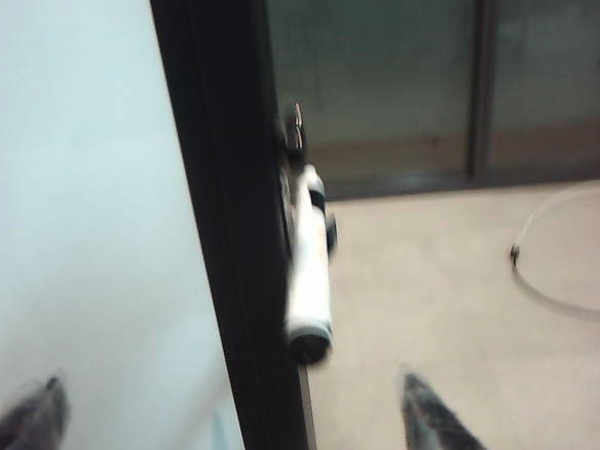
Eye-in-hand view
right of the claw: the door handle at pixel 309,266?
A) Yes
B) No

A

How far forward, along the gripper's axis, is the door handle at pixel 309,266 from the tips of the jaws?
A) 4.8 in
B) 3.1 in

B

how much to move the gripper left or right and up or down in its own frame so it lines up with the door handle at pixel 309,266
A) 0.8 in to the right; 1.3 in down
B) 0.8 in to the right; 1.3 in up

A

